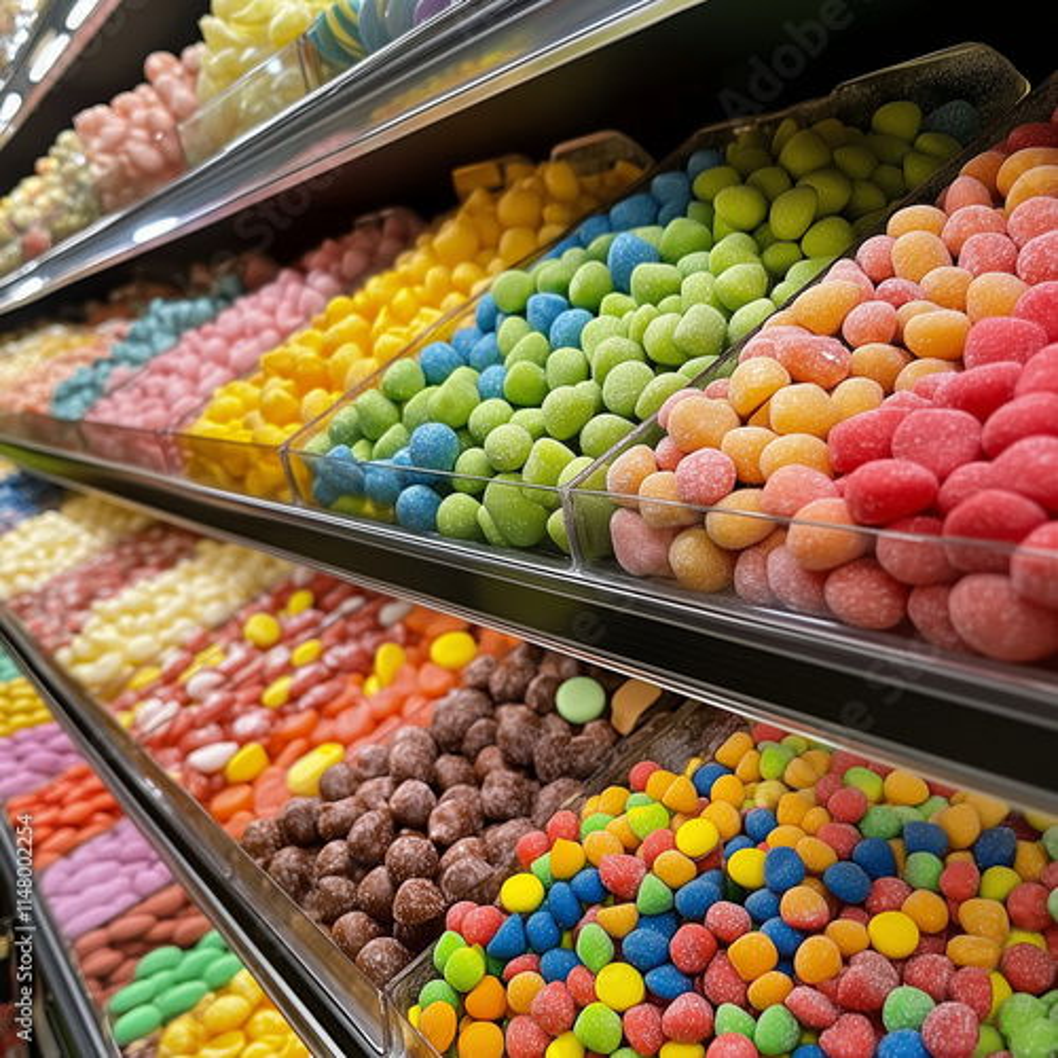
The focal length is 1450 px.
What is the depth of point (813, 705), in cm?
38.5
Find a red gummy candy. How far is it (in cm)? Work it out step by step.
Location: (989, 527)
Edges: (949, 557), (1033, 502)
Size in the image = √((1033 − 949)² + (557 − 502)²) = 100 px
Real size ≈ 2.4 cm
Depth = focal length × real size ÷ size in the image = 1450 × 2.4 ÷ 100 = 34.8 cm
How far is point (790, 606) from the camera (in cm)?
39.9
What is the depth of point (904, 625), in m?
0.373
